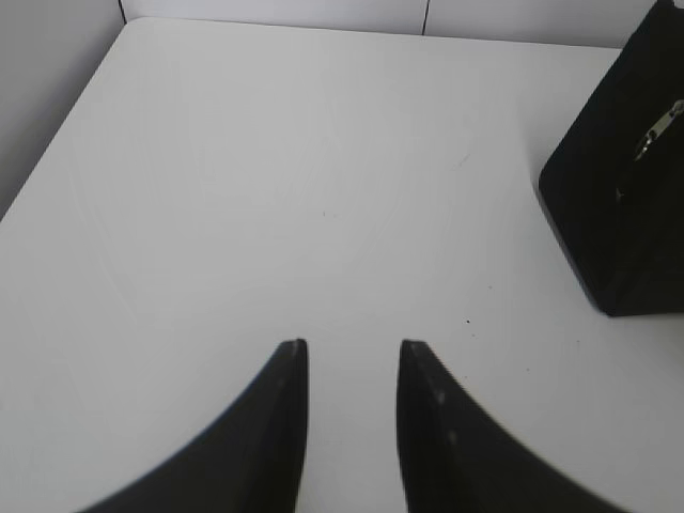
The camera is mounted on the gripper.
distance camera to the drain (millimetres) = no drain in this image
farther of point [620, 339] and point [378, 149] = point [378, 149]
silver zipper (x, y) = [659, 130]
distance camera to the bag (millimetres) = 378
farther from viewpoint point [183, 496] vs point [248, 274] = point [248, 274]
